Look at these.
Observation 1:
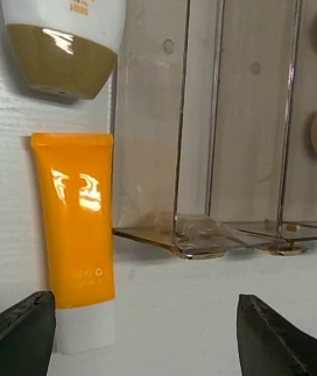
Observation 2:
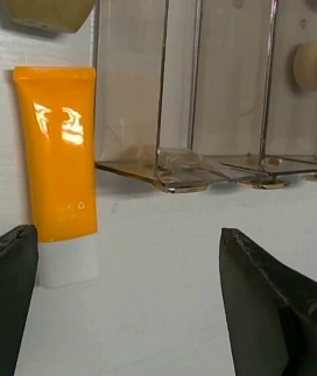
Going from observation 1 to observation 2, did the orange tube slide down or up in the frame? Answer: up
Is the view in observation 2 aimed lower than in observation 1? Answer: yes
